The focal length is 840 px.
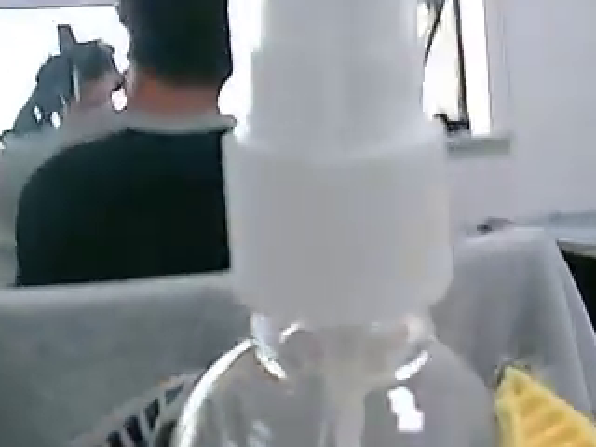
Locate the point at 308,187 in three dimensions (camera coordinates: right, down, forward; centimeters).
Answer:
(0.1, -0.5, 11.2)

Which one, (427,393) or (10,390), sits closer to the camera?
(427,393)

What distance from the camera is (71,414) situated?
1.661 feet

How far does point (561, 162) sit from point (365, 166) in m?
2.682

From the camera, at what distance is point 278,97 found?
11.1 cm

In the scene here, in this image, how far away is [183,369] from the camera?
519mm

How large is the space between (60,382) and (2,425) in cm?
4.1

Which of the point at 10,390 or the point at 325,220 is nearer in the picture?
the point at 325,220

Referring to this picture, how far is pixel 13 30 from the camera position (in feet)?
7.648

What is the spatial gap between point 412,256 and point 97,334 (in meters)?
0.421

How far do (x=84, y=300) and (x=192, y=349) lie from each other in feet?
0.236

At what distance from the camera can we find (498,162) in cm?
261.9

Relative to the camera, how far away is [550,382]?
618mm

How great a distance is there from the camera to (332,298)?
11.6cm

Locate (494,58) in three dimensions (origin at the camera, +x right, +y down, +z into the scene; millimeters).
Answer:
(610, -512, 2600)

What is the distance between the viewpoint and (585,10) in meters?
2.646

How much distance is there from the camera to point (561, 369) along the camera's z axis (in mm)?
616

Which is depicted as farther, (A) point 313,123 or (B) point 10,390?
(B) point 10,390

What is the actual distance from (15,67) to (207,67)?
157.3 cm

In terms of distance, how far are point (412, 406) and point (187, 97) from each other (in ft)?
2.821

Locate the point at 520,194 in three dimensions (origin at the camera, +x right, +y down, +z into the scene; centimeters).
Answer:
(70.0, -9.1, 263.5)
